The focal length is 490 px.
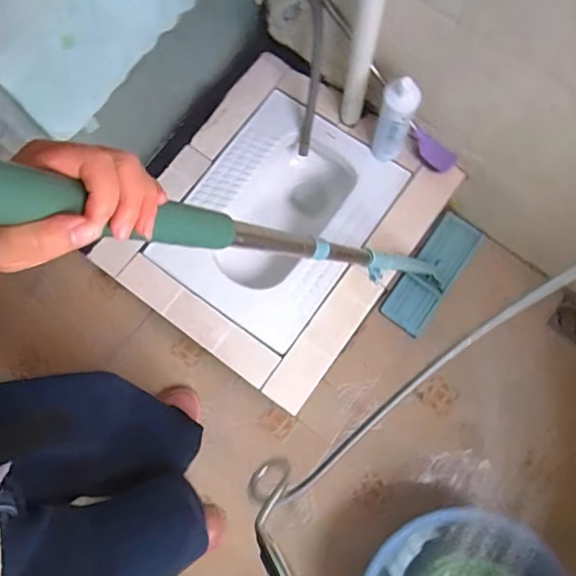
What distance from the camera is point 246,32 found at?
1.19m

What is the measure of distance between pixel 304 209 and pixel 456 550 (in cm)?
91.9

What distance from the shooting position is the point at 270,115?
1.25 m

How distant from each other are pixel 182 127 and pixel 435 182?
648mm

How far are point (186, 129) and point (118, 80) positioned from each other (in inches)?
11.54

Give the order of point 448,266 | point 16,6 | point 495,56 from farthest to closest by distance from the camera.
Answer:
point 448,266, point 495,56, point 16,6

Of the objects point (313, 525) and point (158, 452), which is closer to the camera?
point (158, 452)

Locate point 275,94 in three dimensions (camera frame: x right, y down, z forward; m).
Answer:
(-0.031, -0.487, 1.240)

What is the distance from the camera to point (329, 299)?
1155 mm

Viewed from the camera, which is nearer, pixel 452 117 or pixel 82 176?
pixel 82 176

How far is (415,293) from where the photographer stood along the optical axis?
1.32 meters

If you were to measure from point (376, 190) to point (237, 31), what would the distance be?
50.5 centimetres

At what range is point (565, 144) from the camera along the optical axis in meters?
1.04

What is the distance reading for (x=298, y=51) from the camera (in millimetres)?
1178

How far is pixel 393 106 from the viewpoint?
101.1 cm

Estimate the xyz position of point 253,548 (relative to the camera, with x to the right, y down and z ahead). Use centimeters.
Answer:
(-8.2, 61.8, 117.3)

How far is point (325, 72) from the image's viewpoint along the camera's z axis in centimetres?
120.4

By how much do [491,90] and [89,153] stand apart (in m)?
0.93

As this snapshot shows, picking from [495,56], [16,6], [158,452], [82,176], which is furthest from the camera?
[158,452]

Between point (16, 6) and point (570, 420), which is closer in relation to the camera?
point (16, 6)

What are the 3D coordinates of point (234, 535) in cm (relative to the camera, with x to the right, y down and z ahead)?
(-12.9, 59.7, 119.1)

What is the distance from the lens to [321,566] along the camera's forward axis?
3.759ft

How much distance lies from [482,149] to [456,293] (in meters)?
0.37
